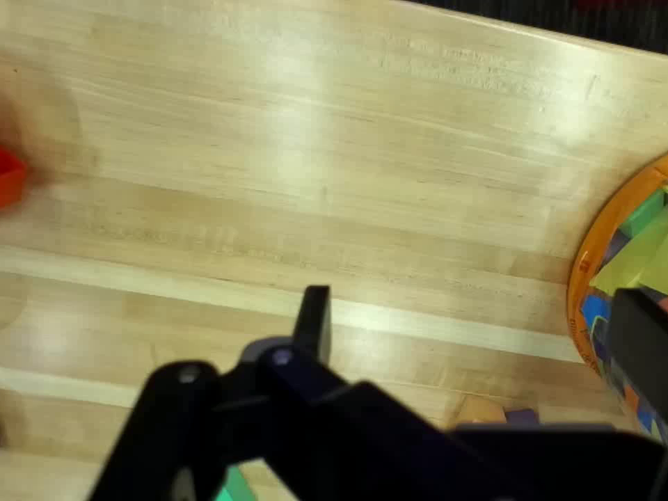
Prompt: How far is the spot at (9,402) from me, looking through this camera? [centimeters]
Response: 54.7 centimeters from the camera.

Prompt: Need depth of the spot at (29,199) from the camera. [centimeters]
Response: Somewhere near 46.8 centimeters.

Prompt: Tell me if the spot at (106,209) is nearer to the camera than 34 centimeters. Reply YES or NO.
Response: NO.

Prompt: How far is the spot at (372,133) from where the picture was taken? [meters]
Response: I'd estimate 0.429 meters.

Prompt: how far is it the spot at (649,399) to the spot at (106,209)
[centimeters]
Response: I'd say 44.7 centimeters.

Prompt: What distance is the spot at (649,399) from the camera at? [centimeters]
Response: Somewhere near 13.0 centimeters.

